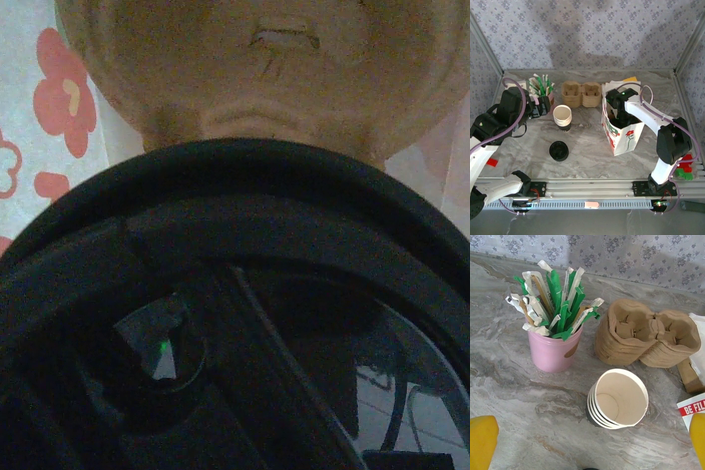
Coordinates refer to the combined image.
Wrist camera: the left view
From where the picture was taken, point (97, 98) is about 152 mm away.
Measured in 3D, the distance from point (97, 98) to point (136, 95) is 52 mm.
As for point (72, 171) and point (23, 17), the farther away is point (72, 171).
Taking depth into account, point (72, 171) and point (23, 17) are 56 mm apart.
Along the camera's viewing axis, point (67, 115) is 156 mm out.
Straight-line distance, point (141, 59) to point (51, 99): 61 mm.
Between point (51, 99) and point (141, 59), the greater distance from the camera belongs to point (51, 99).
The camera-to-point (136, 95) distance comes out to 109 mm.
